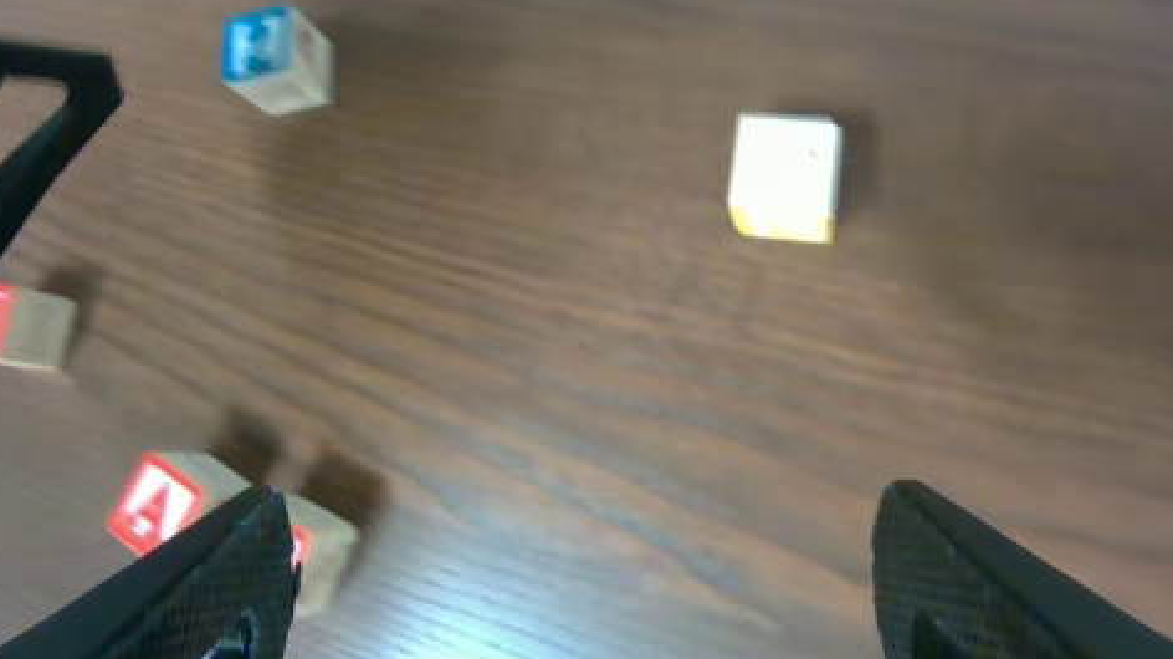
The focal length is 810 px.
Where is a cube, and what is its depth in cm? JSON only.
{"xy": [277, 58], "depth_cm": 31.1}
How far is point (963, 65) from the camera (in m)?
0.270
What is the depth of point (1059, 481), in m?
0.230
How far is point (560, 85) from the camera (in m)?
0.309
